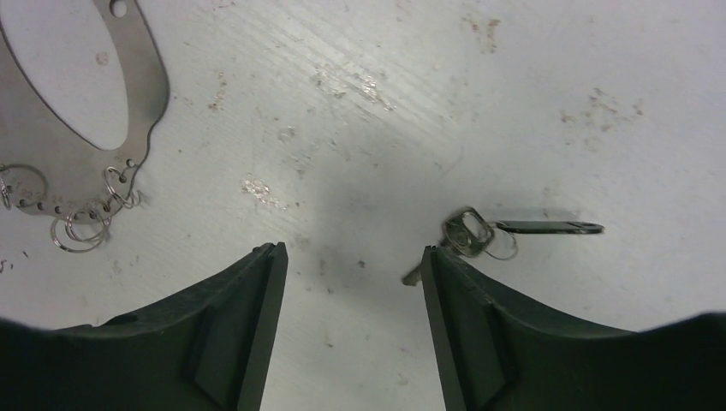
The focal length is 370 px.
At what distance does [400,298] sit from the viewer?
19.8 centimetres

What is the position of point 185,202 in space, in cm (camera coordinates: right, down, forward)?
(-9.2, -0.1, 19.5)

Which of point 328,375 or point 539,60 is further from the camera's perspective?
point 328,375

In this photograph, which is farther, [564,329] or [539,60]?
[539,60]

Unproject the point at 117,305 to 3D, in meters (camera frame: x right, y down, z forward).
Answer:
(-0.136, 0.056, 0.207)

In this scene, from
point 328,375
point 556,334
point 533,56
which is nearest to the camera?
point 556,334

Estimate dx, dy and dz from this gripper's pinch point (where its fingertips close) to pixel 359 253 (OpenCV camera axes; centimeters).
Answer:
(0.2, 0.7, 4.5)

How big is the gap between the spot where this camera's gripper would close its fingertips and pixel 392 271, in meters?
0.053

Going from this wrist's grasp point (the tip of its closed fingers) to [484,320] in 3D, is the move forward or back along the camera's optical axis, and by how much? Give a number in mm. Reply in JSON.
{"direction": "back", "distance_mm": 72}

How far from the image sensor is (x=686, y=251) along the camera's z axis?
0.187 metres

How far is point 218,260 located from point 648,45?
23.7cm

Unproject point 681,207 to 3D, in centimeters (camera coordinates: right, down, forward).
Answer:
(16.0, 0.1, 18.3)

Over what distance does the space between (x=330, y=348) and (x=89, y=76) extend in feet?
0.621

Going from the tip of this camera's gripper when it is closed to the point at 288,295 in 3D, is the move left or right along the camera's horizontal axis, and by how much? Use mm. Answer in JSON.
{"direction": "left", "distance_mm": 36}

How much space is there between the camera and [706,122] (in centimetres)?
17.6

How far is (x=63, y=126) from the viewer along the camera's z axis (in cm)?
19.0

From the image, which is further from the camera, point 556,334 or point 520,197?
point 520,197

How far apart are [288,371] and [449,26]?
19.9 centimetres

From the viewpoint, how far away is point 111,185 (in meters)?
0.195

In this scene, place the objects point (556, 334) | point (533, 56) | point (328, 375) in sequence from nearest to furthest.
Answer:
point (556, 334) → point (533, 56) → point (328, 375)

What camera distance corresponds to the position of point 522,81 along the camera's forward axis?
0.176 meters

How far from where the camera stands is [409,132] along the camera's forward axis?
183mm

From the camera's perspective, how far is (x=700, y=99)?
0.174 meters

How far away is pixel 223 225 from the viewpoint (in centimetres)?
19.6

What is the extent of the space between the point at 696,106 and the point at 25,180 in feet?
1.121

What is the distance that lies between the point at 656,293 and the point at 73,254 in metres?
0.314

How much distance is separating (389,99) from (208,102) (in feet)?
0.297
